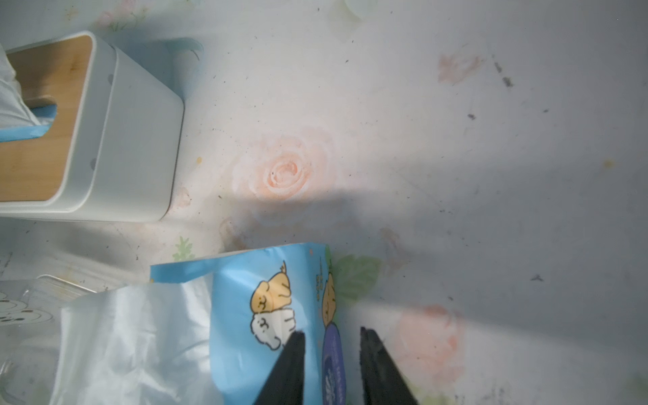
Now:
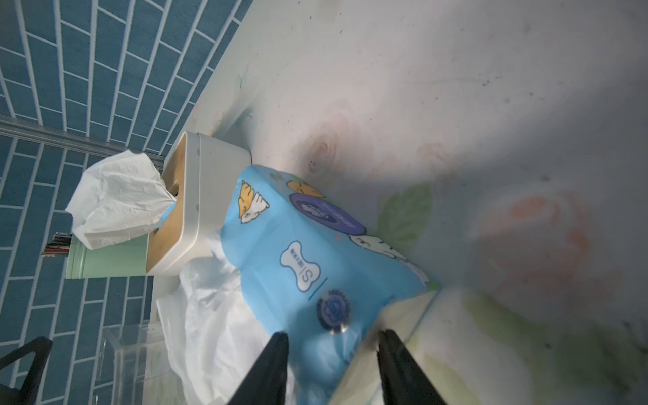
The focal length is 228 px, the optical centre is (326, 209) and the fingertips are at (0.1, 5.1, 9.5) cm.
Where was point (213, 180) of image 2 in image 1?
[126, 129]
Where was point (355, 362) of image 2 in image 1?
out of view
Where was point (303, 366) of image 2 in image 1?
out of view
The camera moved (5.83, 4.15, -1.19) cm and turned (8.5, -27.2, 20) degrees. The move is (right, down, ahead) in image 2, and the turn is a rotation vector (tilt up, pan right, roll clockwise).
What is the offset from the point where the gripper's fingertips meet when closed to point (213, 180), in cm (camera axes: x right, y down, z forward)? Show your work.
Match in image 1: (126, 129)
Lens distortion: small
Corrected for the turn = (126, 129) rotated by (-8.5, 27.2, -20) degrees = (264, 218)
Shift in x = 264 - 213 = 51 px
Pixels from centre = 264 - 326 = -62 px
Depth = (focal length * move right - pixels from centre * move ahead) / shift = (228 * 5.83 - (-62) * (-1.19)) / 51 = (1329.24 - 73.78) / 51 = 1255.46 / 51 = 24.6 cm
Right of the camera ≈ -12.3 cm
Down from the camera ≈ -2.9 cm
Offset = (right, down, depth) - fingertips = (-12.3, -2.9, 24.6) - (0.1, 5.1, 9.5) = (-12.4, -8.0, 15.1) cm
Between the fingers? no
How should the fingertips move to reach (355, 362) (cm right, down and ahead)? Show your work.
Match in image 1: out of view, so can't triangulate
Estimated depth ≈ 7.6 cm
Right of the camera ≈ 0.9 cm
Down from the camera ≈ 4.7 cm
Offset = (right, down, depth) - fingertips = (0.9, 4.7, 7.6) - (0.1, 5.1, 9.5) = (0.8, -0.4, -1.9) cm
Between the fingers? maybe
